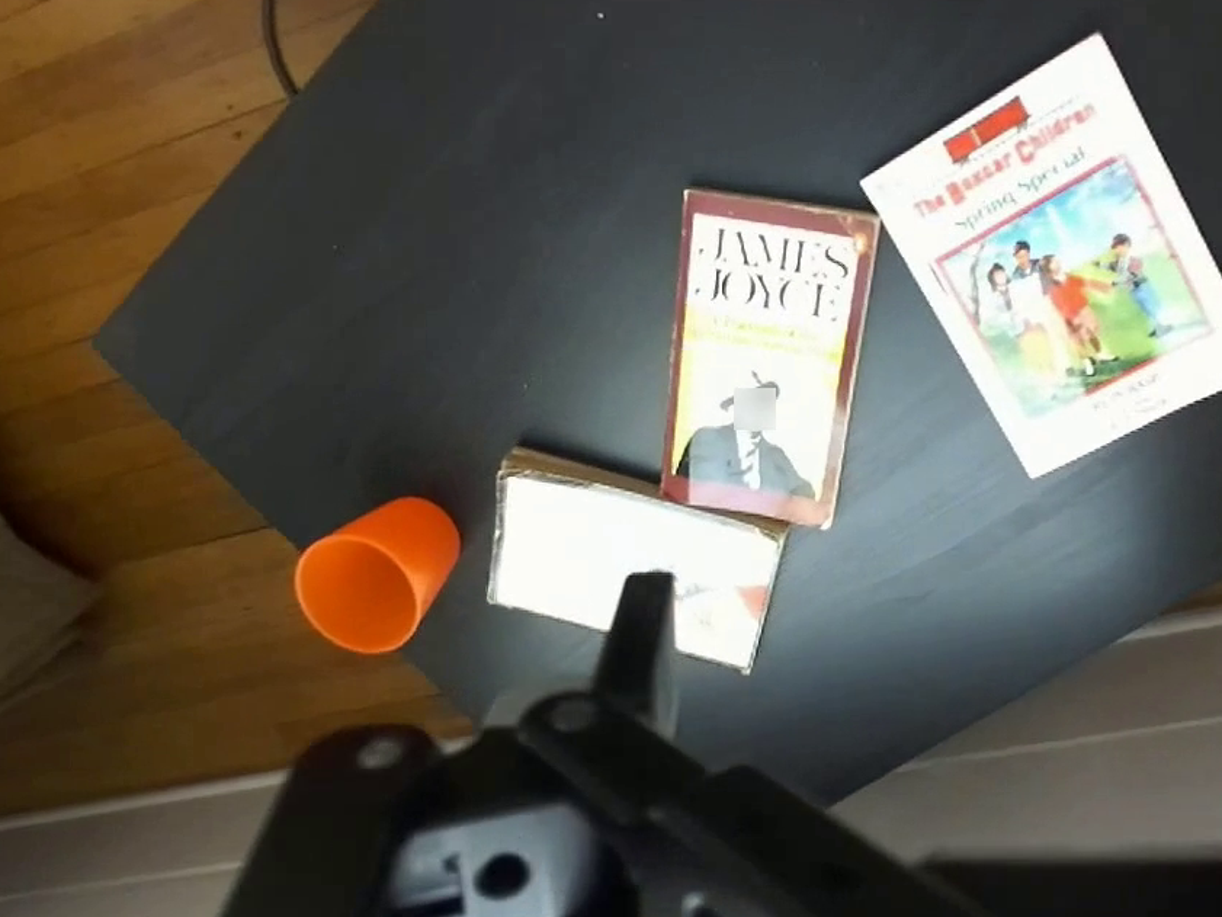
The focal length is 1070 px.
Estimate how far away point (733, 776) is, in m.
0.096
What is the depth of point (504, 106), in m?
0.580
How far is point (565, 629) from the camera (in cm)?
71.2
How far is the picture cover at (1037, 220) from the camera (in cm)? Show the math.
Actual size ≈ 19.1 cm
Opposite edges: (981, 107), (1140, 426)
Size in pixels = √((1140 - 981)² + (426 - 107)²) = 356 px
Depth = focal length · actual size / size in pixels = 1070 · 19.1 / 356 = 57.4 cm
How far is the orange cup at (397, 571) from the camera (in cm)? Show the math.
Actual size ≈ 10.1 cm
Opposite edges: (308, 621), (458, 538)
Size in pixels = √((458 - 308)² + (621 - 538)²) = 171 px
Depth = focal length · actual size / size in pixels = 1070 · 10.1 / 171 = 63.2 cm
